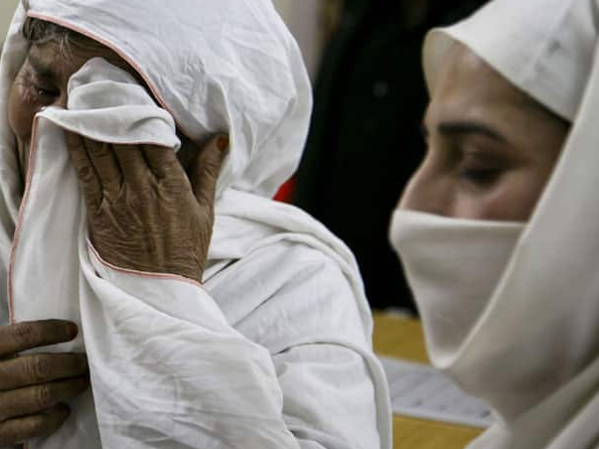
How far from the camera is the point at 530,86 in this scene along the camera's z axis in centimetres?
102

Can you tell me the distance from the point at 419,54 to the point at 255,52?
169cm

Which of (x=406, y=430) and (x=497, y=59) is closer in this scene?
(x=497, y=59)

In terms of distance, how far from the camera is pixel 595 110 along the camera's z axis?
37.8 inches

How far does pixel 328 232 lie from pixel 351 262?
0.21 ft

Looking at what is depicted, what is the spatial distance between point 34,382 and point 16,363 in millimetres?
34

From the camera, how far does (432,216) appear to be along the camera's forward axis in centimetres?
109

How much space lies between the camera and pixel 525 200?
1039 mm

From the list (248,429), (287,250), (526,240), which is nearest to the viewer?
(526,240)

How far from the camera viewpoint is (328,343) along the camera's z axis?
4.96 ft

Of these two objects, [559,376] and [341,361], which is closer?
[559,376]

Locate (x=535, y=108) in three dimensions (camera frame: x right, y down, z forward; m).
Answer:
(0.22, -0.11, 1.03)

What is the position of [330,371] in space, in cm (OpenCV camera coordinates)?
(4, 20, 147)

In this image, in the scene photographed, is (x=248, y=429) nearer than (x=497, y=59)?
No

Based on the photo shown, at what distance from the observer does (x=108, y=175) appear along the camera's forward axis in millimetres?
1381

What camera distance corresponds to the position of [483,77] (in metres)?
1.07

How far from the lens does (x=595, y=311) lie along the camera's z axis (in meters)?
1.00

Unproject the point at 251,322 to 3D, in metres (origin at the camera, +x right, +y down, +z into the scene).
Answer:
(-0.07, 0.13, 1.50)

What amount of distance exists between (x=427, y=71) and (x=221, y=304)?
449 millimetres

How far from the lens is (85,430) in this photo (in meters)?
1.42

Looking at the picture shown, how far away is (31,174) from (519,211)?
67 cm

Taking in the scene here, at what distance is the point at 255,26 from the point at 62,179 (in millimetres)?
349

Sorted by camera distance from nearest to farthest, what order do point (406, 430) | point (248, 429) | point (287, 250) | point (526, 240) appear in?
1. point (526, 240)
2. point (248, 429)
3. point (287, 250)
4. point (406, 430)
